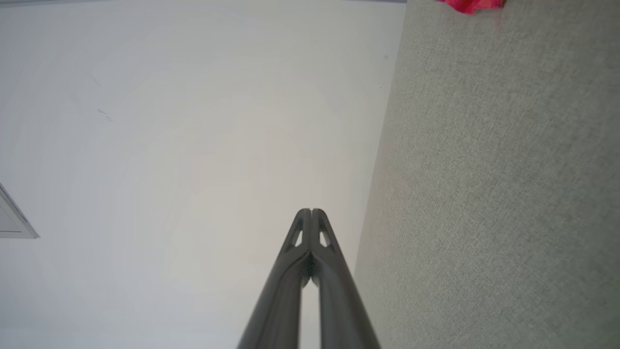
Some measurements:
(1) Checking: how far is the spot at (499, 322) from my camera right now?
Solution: 6.1 inches
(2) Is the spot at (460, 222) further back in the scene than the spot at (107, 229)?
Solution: nope
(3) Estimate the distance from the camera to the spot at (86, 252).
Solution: 28.4 inches
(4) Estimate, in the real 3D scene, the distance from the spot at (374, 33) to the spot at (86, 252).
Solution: 40.3 inches
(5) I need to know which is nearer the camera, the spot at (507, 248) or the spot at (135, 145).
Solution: the spot at (507, 248)
